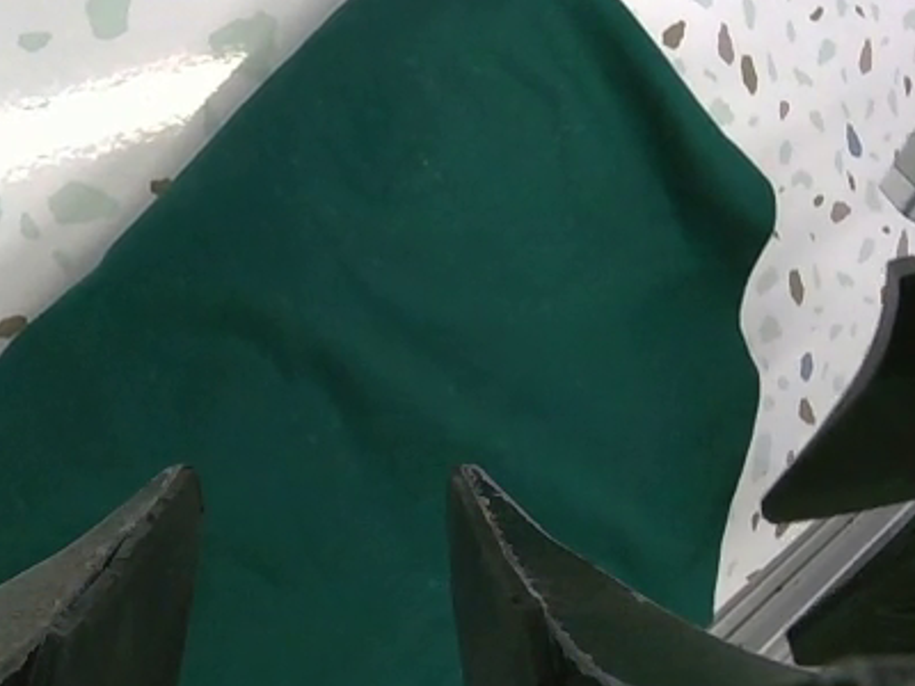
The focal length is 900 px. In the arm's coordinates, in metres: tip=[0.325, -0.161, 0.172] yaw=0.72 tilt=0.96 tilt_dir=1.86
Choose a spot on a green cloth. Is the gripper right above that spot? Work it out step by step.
Green cloth: pixel (296, 334)
Going straight down, the gripper lands at: (121, 416)
Gap right in the image ≈ 0.054 m
Gap up in the image ≈ 0.023 m
Image right, in the arm's axes = (cos(yaw), sin(yaw)) = (cos(0.72), sin(0.72)) = (0.752, 0.659)
Image up, in the arm's axes = (-sin(yaw), cos(yaw)) = (-0.659, 0.752)
Move = gap right × image right + gap up × image up = 0.054 × (0.752, 0.659) + 0.023 × (-0.659, 0.752) = (0.025, 0.053) m
New position = tip + move = (0.325, -0.161) + (0.025, 0.053) = (0.350, -0.108) m
Distance to move = √(0.025² + 0.053²) = 0.059 m
Lined up (within 0.02 m)? 0.059 ≥ 0.02, so no
